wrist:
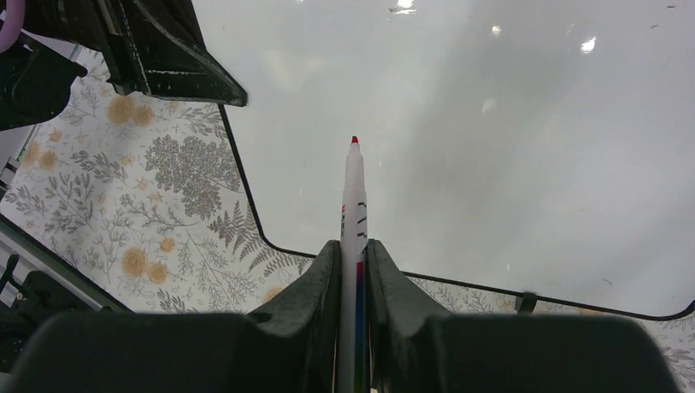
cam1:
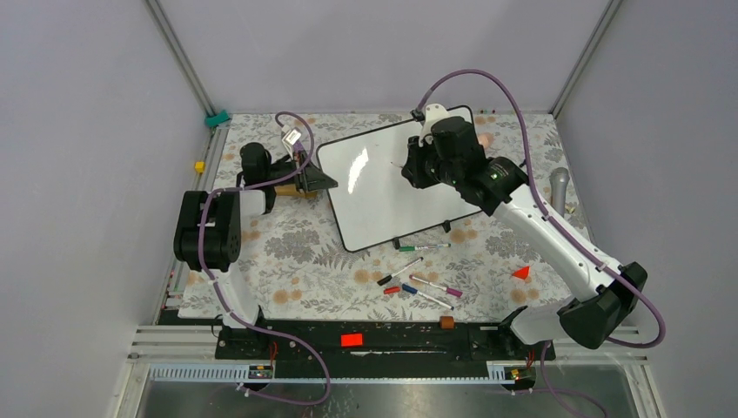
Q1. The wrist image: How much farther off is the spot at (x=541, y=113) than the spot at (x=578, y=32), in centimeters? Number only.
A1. 3.9

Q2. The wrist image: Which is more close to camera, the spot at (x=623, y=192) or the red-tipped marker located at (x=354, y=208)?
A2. red-tipped marker located at (x=354, y=208)

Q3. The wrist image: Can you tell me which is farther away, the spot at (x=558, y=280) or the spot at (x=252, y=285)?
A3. spot at (x=252, y=285)

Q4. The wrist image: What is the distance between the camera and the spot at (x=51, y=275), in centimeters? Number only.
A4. 52.3

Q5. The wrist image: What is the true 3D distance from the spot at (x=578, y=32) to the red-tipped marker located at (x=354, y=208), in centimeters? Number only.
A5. 19.4

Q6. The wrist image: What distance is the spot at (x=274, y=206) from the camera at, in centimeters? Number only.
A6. 38.7

